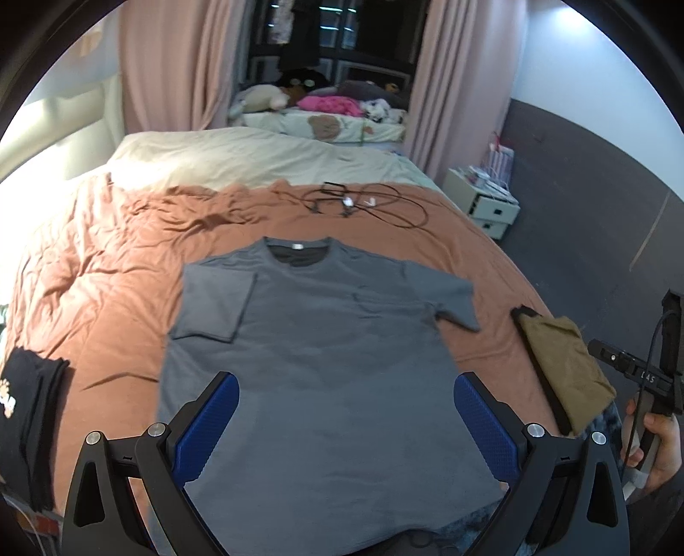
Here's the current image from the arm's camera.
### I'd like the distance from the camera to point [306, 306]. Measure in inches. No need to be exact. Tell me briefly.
Roughly 21 inches.

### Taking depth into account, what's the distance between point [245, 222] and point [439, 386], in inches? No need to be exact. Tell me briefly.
Roughly 25 inches in a straight line.

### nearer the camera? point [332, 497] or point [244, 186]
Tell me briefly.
Going with point [332, 497].

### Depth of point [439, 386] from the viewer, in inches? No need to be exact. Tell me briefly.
Around 17 inches.

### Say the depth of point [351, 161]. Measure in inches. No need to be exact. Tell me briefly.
About 45 inches.

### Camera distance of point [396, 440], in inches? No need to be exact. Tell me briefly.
I'd say 14 inches.

